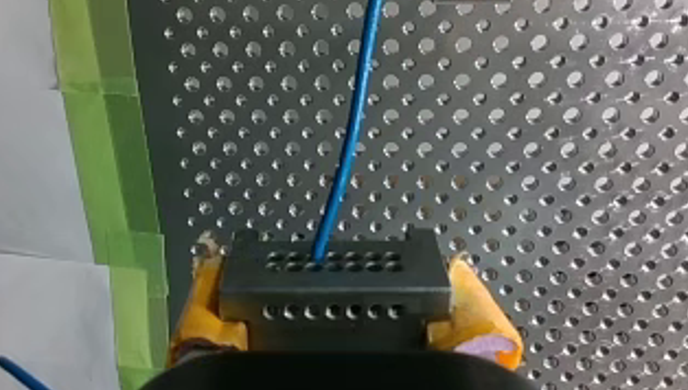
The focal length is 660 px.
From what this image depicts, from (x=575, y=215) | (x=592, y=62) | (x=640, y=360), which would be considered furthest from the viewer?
(x=640, y=360)

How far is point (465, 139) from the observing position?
1.264 ft

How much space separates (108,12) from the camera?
15.23 inches

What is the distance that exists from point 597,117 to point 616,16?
5.4 centimetres

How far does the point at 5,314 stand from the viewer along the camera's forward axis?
0.482 meters

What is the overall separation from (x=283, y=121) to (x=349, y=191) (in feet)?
0.192

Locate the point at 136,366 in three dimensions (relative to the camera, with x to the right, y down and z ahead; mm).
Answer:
(-150, 124, 474)

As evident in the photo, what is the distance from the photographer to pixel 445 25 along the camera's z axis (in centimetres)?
36.7

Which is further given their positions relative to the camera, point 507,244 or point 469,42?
point 507,244

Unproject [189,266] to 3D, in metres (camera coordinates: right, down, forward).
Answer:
(-0.104, 0.048, 0.439)

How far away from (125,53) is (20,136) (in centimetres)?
9.6

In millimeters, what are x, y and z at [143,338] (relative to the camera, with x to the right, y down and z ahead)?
(-142, 102, 465)

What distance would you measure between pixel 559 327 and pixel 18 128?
36.8cm

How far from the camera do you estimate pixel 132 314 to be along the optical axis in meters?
0.459

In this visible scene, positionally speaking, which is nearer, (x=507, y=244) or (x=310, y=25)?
(x=310, y=25)

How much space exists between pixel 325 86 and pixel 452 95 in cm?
7.4

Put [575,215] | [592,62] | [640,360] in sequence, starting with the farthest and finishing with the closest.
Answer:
[640,360] → [575,215] → [592,62]

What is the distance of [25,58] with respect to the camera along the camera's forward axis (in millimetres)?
404

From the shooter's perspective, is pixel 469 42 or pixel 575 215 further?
pixel 575 215

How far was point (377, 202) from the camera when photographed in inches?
15.97

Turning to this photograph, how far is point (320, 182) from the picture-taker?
40.7cm

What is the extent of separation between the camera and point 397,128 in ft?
1.272

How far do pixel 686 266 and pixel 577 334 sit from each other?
75 mm
